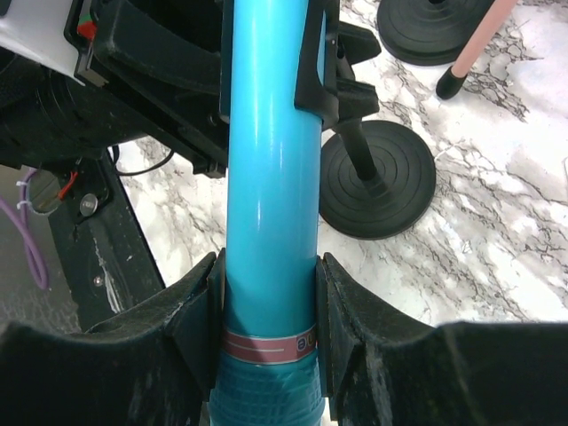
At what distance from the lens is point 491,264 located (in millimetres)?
277

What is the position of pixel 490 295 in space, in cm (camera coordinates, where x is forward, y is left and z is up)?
(27.3, -16.1, -6.3)

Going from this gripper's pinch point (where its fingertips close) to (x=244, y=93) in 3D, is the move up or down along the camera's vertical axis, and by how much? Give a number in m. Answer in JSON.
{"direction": "up", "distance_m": 0.059}

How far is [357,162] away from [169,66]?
0.171 m

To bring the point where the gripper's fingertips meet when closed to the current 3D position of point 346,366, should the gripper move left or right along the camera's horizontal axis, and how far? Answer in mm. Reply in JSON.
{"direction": "right", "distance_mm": 17}

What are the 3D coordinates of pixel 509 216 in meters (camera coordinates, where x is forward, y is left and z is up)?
(0.279, -0.180, -0.001)

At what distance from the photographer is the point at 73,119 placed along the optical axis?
175mm

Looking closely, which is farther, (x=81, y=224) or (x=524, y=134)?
(x=81, y=224)

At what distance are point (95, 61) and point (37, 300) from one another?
453 mm

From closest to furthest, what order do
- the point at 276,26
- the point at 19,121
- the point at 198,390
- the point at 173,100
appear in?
1. the point at 198,390
2. the point at 276,26
3. the point at 173,100
4. the point at 19,121

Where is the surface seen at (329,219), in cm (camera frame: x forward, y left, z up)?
(31.9, -3.9, -0.4)

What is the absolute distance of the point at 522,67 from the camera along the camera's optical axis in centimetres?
29.6

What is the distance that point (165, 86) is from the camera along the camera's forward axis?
13.9cm

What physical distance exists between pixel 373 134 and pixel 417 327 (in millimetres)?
265

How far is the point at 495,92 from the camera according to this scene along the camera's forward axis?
301mm

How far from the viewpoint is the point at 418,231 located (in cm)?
30.2

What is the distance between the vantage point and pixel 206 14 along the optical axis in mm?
148

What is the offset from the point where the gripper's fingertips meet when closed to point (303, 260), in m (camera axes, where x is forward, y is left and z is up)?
(-0.033, -0.011, 0.005)

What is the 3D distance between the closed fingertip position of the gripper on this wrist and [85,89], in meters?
0.119

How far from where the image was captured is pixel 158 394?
0.061 m

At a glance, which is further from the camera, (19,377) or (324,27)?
(324,27)

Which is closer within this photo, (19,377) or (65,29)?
(19,377)

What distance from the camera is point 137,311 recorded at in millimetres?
85

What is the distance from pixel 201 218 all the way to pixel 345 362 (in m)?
0.340

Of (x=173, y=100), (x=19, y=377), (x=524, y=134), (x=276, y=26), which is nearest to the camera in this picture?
(x=19, y=377)

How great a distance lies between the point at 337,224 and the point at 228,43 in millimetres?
214

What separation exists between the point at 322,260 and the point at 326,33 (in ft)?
0.272
